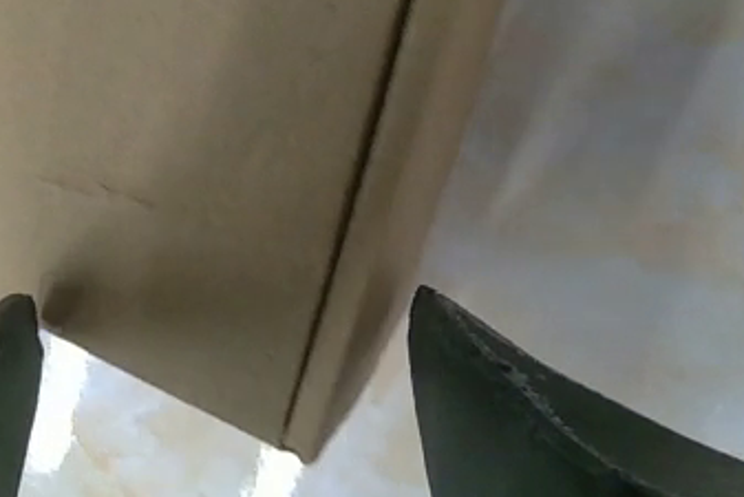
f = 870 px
The range from the camera to the box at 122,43 is 4.9 inches.
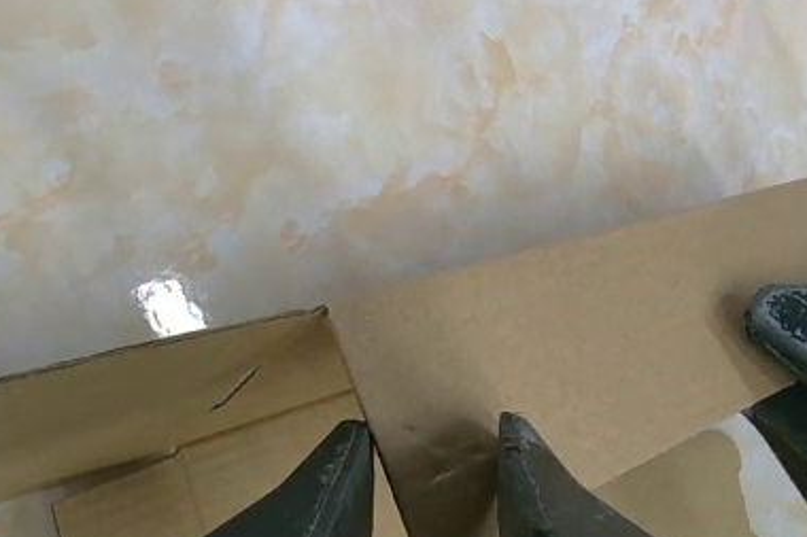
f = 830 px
The range from the camera to the box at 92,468 is 7.7 inches.
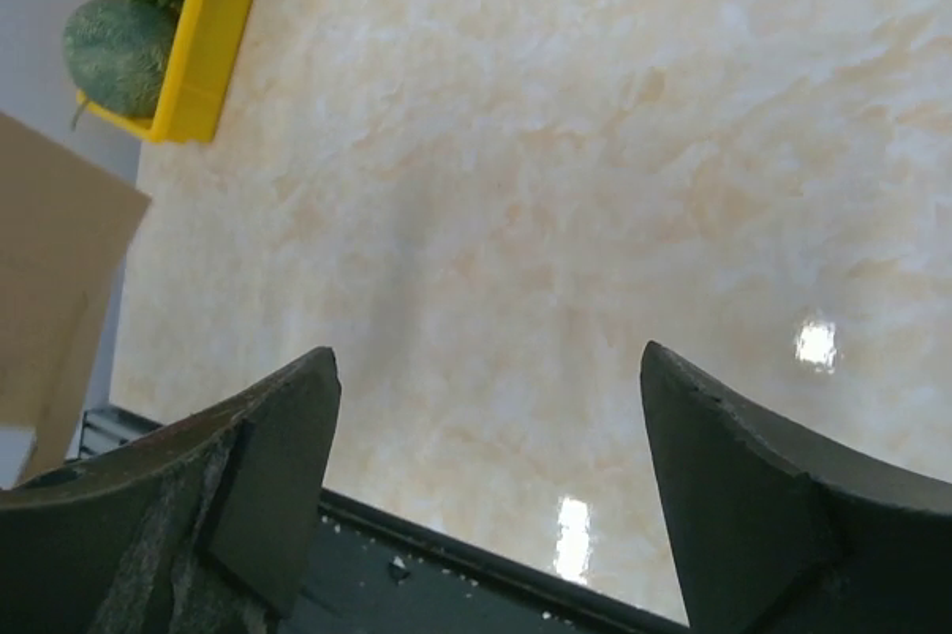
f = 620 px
The range from the camera to the paper box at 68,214 is 8.0 inches.
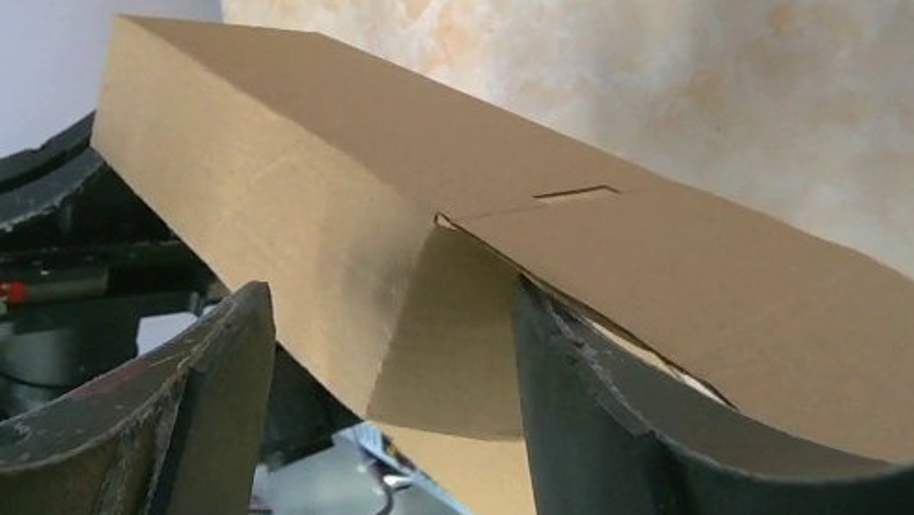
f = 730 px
The range from the camera to the box at 394,202 is 6.0 inches.
